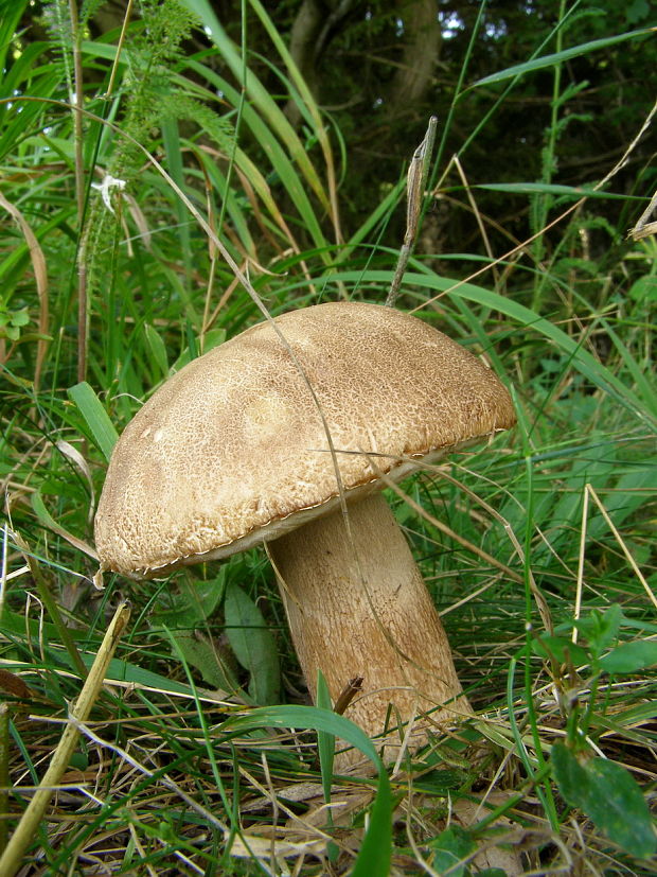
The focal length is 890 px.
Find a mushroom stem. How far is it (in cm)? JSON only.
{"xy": [368, 623], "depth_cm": 27.2}
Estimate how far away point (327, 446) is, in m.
0.22
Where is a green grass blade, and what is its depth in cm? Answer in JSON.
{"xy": [94, 417], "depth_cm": 30.6}
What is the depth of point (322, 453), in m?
0.22
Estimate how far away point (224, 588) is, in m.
0.30
